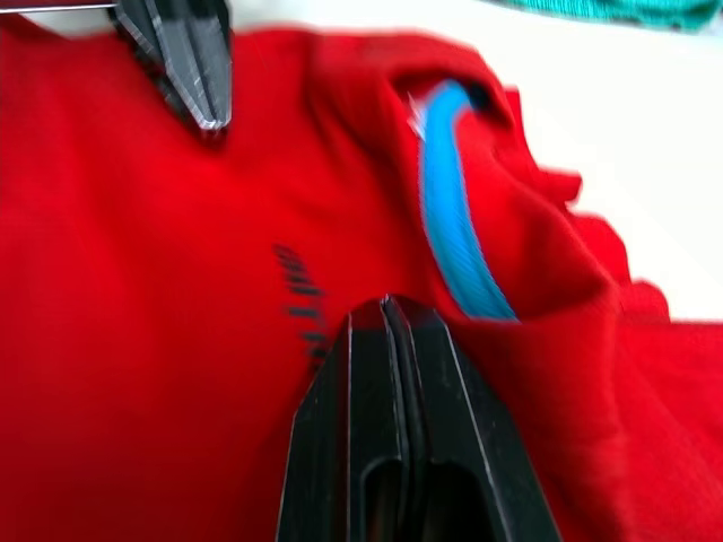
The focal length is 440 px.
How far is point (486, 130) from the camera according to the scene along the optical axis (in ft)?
0.472

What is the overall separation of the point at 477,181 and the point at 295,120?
0.064 metres

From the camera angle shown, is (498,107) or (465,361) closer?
(465,361)

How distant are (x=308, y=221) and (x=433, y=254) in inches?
1.40

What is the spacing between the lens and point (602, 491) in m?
0.067

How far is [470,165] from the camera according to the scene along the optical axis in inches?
4.78

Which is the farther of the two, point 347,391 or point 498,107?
point 498,107

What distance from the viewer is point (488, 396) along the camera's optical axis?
6.4cm

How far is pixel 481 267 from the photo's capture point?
0.100 metres

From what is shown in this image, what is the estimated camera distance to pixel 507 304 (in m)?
0.095

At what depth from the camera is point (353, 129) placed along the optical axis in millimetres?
137

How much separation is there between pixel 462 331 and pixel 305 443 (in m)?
0.032

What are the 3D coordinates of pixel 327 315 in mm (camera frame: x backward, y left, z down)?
(-99, 8, 11)

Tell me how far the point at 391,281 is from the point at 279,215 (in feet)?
0.121

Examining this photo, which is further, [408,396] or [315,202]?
[315,202]

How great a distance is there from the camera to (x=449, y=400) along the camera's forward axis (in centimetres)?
6.2

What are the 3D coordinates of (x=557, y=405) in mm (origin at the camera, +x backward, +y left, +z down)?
(-68, -30, 21)

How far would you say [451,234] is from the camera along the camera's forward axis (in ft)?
0.345

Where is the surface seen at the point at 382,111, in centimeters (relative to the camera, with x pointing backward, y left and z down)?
(-12.9, -0.6, -4.6)

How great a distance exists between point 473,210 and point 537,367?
51mm

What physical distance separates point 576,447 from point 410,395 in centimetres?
2.9
